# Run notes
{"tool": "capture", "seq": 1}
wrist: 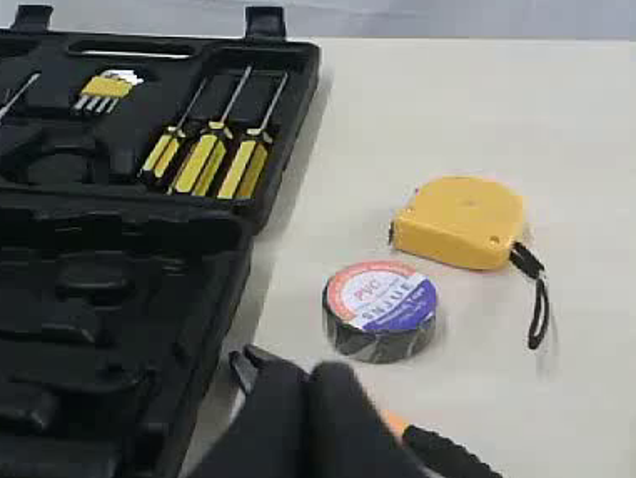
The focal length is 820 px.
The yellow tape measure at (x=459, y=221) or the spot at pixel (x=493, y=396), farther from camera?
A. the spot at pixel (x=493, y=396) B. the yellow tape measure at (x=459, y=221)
B. the yellow tape measure at (x=459, y=221)
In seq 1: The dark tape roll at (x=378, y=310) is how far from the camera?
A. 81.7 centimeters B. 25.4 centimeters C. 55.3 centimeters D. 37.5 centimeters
D. 37.5 centimeters
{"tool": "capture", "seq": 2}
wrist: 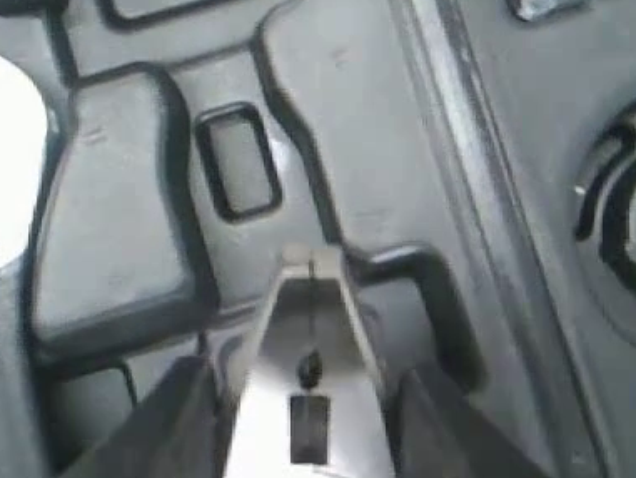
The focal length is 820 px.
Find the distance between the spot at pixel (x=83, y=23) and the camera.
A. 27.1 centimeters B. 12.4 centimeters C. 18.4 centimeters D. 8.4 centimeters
C. 18.4 centimeters
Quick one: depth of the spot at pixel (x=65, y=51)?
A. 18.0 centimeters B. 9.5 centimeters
A. 18.0 centimeters
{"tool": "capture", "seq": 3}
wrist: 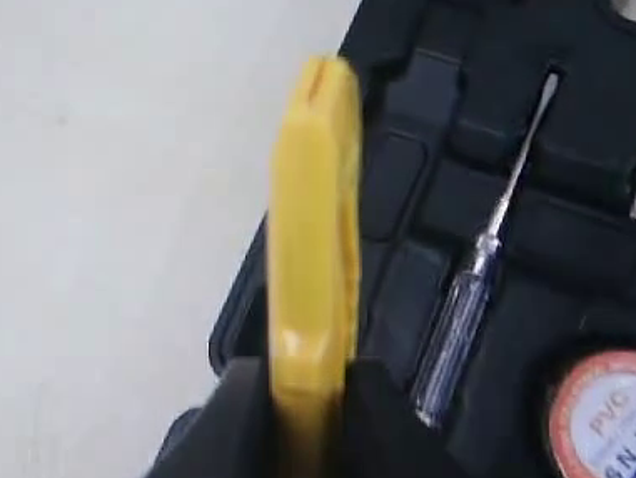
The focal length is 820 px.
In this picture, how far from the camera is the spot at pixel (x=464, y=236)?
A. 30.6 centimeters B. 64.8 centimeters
A. 30.6 centimeters
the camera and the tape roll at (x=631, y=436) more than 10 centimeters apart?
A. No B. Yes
B. Yes
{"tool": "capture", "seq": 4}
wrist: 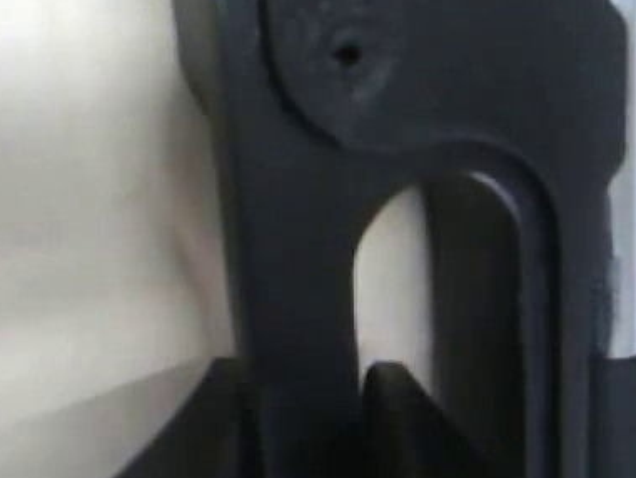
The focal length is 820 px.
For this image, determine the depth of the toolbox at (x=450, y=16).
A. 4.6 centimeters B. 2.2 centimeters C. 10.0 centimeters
C. 10.0 centimeters
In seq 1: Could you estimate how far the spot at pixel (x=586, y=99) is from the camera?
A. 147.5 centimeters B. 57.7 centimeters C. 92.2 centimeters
B. 57.7 centimeters
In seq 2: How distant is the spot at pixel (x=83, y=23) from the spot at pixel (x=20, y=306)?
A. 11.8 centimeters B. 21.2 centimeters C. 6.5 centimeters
C. 6.5 centimeters
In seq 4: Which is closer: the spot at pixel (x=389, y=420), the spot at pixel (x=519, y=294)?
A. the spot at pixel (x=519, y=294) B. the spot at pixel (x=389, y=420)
B. the spot at pixel (x=389, y=420)
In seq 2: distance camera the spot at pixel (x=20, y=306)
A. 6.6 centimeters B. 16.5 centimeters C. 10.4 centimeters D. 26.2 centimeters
B. 16.5 centimeters
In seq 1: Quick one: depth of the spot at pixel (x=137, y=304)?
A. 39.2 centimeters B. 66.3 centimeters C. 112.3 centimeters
A. 39.2 centimeters
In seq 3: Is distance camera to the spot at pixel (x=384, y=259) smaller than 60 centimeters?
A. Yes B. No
A. Yes
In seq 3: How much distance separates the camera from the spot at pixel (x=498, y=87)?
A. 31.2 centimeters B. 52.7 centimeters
A. 31.2 centimeters
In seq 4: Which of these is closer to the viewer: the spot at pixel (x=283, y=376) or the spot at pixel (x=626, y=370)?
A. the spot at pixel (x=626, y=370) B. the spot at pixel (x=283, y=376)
B. the spot at pixel (x=283, y=376)
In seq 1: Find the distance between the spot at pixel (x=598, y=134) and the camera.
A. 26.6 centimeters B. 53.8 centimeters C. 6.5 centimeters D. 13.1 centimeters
B. 53.8 centimeters
